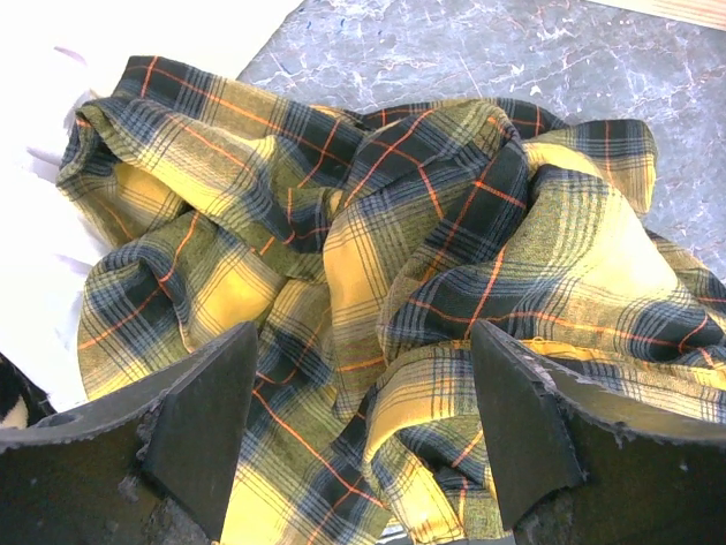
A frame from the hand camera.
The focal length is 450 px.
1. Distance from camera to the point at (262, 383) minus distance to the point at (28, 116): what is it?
6.6 cm
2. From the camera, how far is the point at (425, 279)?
22.1 cm
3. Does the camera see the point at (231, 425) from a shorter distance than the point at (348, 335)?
yes
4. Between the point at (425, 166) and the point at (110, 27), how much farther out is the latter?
8.2 cm
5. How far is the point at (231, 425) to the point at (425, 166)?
16.6 cm
